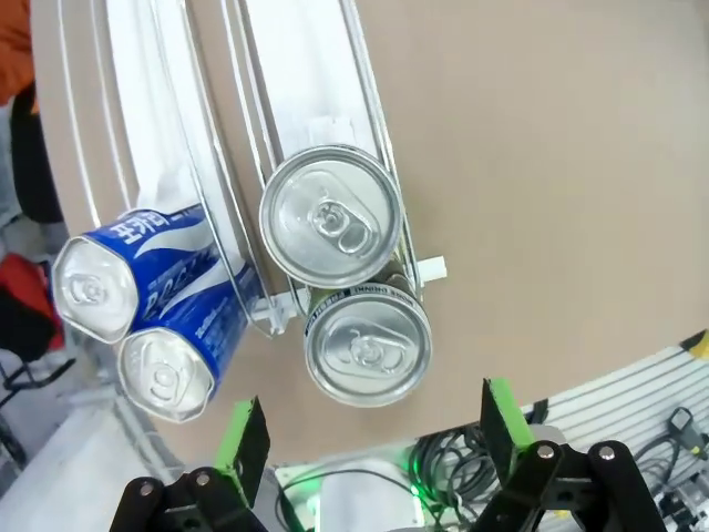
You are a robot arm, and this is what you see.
Can you tell me which is farther away, the blue cans near x=123, y=270 or the spot at x=465, y=334?
Answer: the spot at x=465, y=334
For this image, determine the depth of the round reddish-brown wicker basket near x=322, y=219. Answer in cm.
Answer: I don't see the round reddish-brown wicker basket anywhere in the frame.
